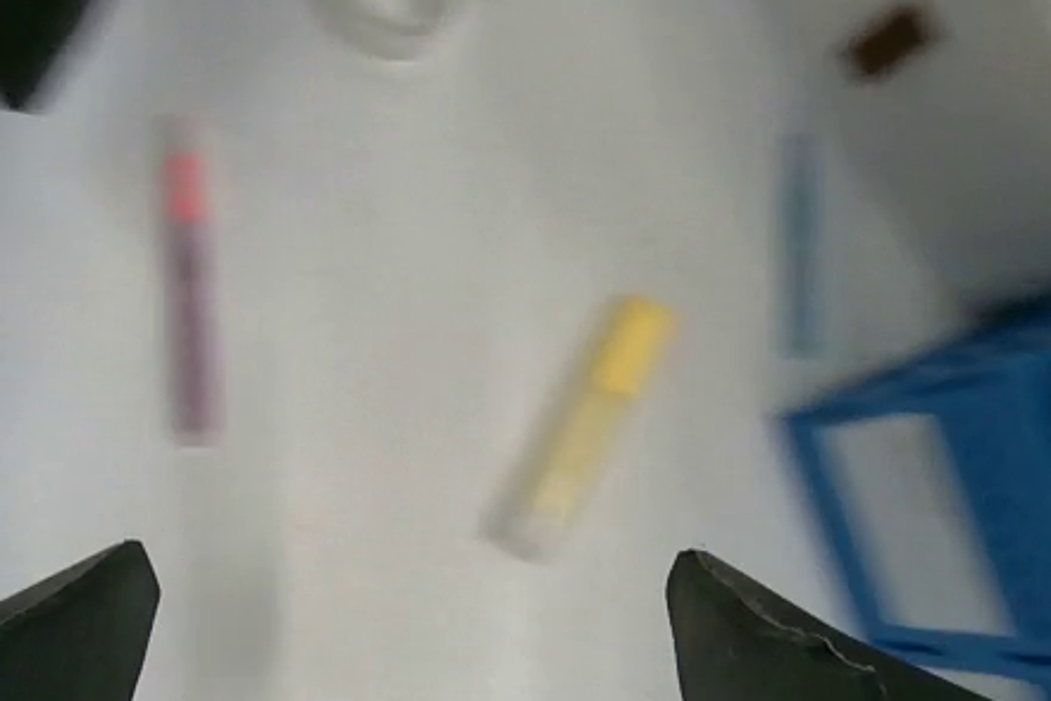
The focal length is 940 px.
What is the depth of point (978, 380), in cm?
31.7
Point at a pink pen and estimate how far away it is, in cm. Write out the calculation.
Location: (191, 301)
Edges: (184, 136), (197, 441)
Size in pixels = √((197 - 184)² + (441 - 136)²) = 305 px
Real size ≈ 11.3 cm
Depth = focal length · real size / size in pixels = 940 · 11.3 / 305 = 34.8 cm
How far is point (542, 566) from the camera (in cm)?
36.5
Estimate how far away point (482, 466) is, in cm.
36.3
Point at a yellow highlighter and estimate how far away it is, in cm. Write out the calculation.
Location: (568, 466)
Edges: (519, 555), (653, 302)
Size in pixels = √((653 - 519)² + (555 - 302)²) = 286 px
Real size ≈ 11.5 cm
Depth = focal length · real size / size in pixels = 940 · 11.5 / 286 = 37.8 cm
